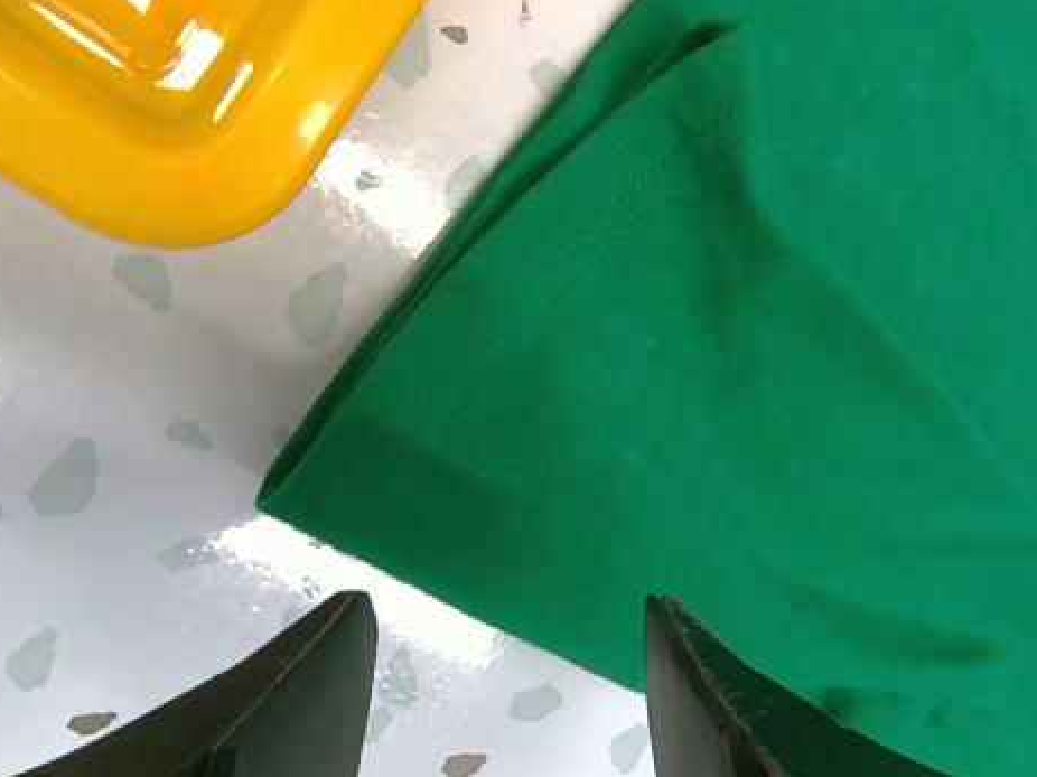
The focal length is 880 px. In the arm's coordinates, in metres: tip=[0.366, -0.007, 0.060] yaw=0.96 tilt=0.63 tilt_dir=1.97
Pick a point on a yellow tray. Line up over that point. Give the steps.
Yellow tray: pixel (160, 77)
Where the gripper would land: (437, 516)
Error right in the image ≈ -0.044 m
Error up in the image ≈ 0.086 m
Image right, in the arm's axes = (cos(yaw), sin(yaw)) = (cos(0.96), sin(0.96)) = (0.574, 0.819)
Image up, in the arm's axes = (-sin(yaw), cos(yaw)) = (-0.819, 0.574)
Move = error right × image right + error up × image up = -0.044 × (0.574, 0.819) + 0.086 × (-0.819, 0.574) = (-0.096, 0.013) m
Goal = tip + move = (0.366, -0.007) + (-0.096, 0.013) = (0.270, 0.006) m
Distance to move = √((-0.096)² + 0.013²) = 0.097 m
Lined up before moving (within 0.02 m)? 0.097 ≥ 0.02, so no
